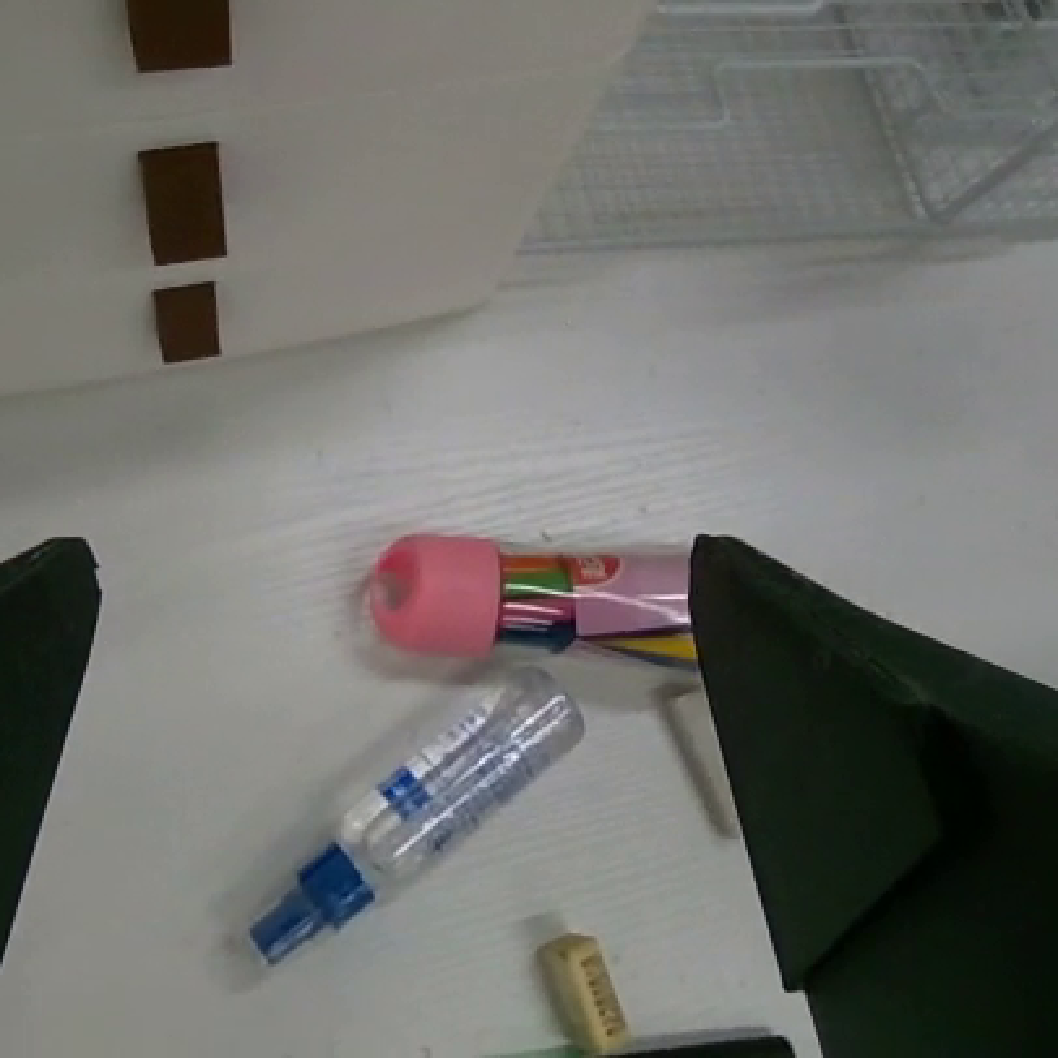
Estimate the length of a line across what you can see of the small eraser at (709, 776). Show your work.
Actual size ≈ 5.5 cm
Edges: (681, 691), (729, 836)
Apparent size = √((729 - 681)² + (836 - 691)²) = 153 px
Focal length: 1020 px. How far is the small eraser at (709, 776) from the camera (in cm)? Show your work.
Distance = focal length · actual size / apparent size = 1020 · 5.5 / 153 = 36.7 cm
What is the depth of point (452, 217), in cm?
33.9
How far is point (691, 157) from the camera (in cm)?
47.5
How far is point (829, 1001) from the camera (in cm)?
9.8
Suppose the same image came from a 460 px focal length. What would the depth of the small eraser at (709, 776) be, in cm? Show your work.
Distance = focal length · actual size / apparent size = 460 · 5.5 / 153 = 16.5 cm
